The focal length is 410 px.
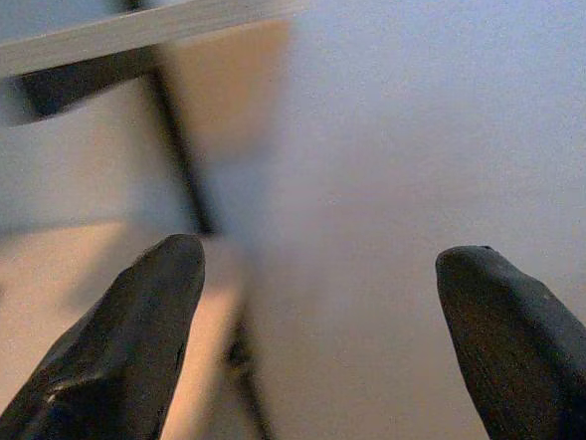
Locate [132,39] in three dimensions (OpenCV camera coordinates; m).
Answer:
(-0.068, -0.077, 0.173)

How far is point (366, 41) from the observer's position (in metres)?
0.331

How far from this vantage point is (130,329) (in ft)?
0.206

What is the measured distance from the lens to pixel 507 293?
73mm

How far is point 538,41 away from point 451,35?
6.8 cm

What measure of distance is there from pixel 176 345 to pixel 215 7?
5.52 inches

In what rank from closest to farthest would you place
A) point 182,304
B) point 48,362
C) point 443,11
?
point 48,362 < point 182,304 < point 443,11

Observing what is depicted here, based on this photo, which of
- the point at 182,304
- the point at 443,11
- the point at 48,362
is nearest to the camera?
the point at 48,362

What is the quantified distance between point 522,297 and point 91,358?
7.1cm

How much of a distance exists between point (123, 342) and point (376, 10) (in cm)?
32.8

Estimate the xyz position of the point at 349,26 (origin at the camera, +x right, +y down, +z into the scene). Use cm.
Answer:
(4.5, -15.5, 32.6)

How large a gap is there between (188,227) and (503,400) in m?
0.390

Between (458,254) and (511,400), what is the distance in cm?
3.3

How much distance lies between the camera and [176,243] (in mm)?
95

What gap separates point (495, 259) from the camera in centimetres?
8.6

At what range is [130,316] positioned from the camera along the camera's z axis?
2.55 inches

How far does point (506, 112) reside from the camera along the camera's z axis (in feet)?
1.167

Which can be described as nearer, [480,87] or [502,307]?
[502,307]

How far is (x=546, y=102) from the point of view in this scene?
34.8 centimetres

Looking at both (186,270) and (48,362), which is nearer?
(48,362)

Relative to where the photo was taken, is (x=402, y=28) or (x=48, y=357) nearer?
(x=48, y=357)

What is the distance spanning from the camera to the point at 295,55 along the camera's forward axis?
0.339m

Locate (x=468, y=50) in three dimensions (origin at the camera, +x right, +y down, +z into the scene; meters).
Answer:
(0.141, -0.137, 0.330)
